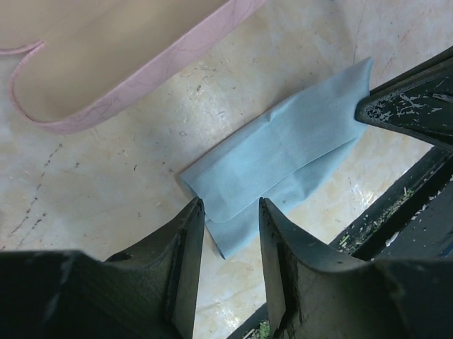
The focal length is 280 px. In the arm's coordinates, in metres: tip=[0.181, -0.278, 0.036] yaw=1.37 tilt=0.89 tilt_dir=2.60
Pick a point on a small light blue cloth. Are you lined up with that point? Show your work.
Small light blue cloth: pixel (282, 155)
Where the gripper would land, going straight down: (218, 199)
Gap right in the image: about 0.042 m
Gap up in the image: about 0.026 m
Image right, in the arm's axes = (cos(yaw), sin(yaw)) = (cos(1.37), sin(1.37)) = (0.199, 0.980)
Image up, in the arm's axes = (-sin(yaw), cos(yaw)) = (-0.980, 0.199)
Move = gap right * image right + gap up * image up = 0.042 * (0.199, 0.980) + 0.026 * (-0.980, 0.199) = (-0.017, 0.046) m
Target = tip + move = (0.181, -0.278) + (-0.017, 0.046) = (0.164, -0.232) m
Length of the move = sqrt((-0.017)^2 + 0.046^2) = 0.049 m
Lined up (within 0.02 m)? 0.049 >= 0.02, so no
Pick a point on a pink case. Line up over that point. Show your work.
Pink case: pixel (39, 91)
Where the gripper would land, going straight down: (218, 199)
Gap right in the image: about -0.088 m
Gap up in the image: about 0.056 m
Image right, in the arm's axes = (cos(yaw), sin(yaw)) = (cos(1.37), sin(1.37)) = (0.199, 0.980)
Image up, in the arm's axes = (-sin(yaw), cos(yaw)) = (-0.980, 0.199)
Move = gap right * image right + gap up * image up = -0.088 * (0.199, 0.980) + 0.056 * (-0.980, 0.199) = (-0.072, -0.075) m
Target = tip + move = (0.181, -0.278) + (-0.072, -0.075) = (0.109, -0.353) m
Length of the move = sqrt((-0.072)^2 + (-0.075)^2) = 0.104 m
Already lined up (within 0.02 m)? 0.104 >= 0.02, so no
